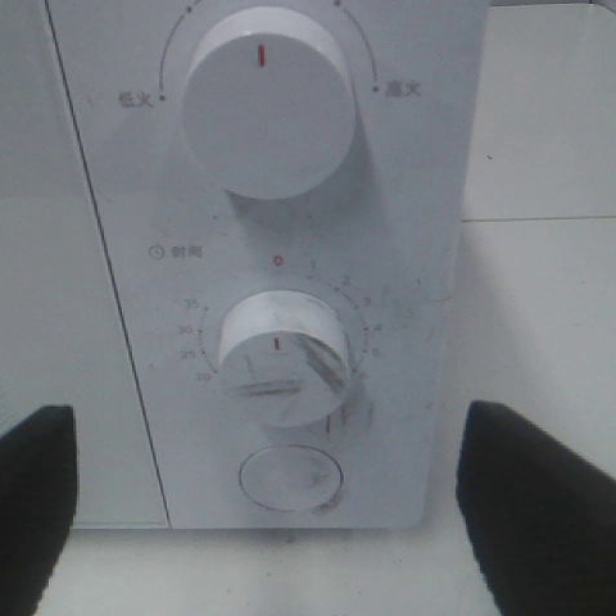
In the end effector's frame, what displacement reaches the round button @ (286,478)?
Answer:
Right: 0.8 centimetres, down: 6.9 centimetres, forward: 8.1 centimetres.
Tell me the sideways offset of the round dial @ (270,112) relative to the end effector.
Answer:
Right: 0.1 centimetres.
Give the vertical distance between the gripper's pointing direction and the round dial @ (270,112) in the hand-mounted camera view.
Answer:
Up: 5.8 centimetres.
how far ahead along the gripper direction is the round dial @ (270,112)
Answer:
About 3.2 centimetres.
